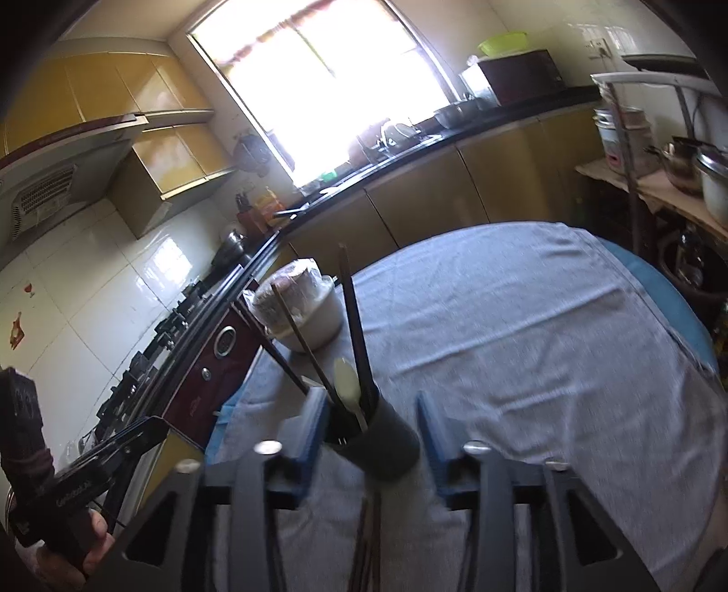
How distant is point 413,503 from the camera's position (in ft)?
0.808

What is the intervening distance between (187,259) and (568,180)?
197.9cm

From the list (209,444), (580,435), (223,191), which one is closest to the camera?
(580,435)

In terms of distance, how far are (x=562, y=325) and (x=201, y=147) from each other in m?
1.831

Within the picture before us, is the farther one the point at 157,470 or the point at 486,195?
the point at 486,195

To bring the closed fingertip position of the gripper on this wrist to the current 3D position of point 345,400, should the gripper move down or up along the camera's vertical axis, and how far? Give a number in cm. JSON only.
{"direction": "down", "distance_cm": 4.6}

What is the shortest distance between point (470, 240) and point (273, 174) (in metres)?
1.473

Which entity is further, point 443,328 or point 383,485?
point 443,328

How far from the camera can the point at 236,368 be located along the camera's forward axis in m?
0.717

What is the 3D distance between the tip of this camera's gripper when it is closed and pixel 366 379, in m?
0.136

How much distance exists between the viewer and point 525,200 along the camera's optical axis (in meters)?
1.017

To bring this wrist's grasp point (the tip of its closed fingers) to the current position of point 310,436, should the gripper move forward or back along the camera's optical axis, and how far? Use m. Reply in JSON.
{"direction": "back", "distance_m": 0.046}

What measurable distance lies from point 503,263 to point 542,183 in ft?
2.892

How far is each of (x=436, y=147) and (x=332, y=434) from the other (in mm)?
1097

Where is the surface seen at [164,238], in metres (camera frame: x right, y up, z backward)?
(-1.109, 0.450, -1.173)

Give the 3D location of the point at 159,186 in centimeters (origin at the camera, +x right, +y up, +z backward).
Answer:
(-92.8, 59.8, -86.9)

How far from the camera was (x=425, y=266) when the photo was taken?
597 mm

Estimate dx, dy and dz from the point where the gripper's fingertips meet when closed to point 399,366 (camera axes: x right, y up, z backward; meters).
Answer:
(0.044, -0.031, -0.286)

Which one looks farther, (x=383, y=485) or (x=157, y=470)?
(x=157, y=470)

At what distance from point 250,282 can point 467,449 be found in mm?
953

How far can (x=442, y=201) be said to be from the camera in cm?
107.5

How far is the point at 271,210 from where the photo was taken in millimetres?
1607

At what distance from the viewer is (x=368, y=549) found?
22.2 centimetres

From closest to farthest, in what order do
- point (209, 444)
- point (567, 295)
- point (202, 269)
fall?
point (567, 295) → point (209, 444) → point (202, 269)

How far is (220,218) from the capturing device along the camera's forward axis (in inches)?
64.38

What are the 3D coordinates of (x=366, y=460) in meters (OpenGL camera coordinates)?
(-0.003, -0.135, -0.249)

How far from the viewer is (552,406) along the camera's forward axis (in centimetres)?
23.9
